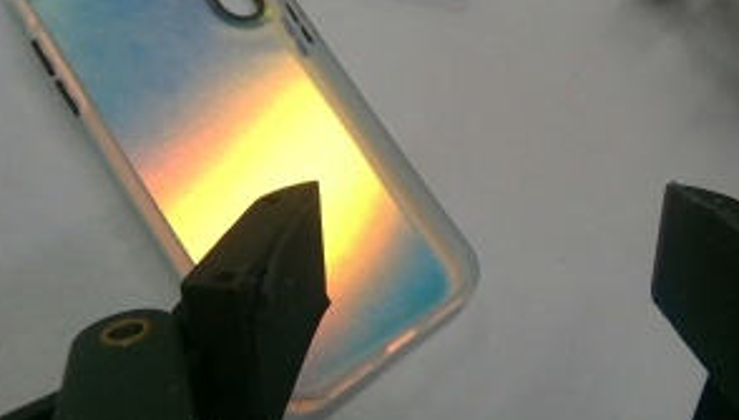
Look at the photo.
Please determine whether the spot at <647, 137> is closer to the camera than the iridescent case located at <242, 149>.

no

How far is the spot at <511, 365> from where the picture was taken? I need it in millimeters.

162 mm

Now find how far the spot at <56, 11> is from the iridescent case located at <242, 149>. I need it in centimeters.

6.3 cm

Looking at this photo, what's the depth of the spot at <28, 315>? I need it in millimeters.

127 mm

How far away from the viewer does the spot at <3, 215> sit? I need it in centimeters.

13.5 cm

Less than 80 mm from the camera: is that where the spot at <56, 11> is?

no

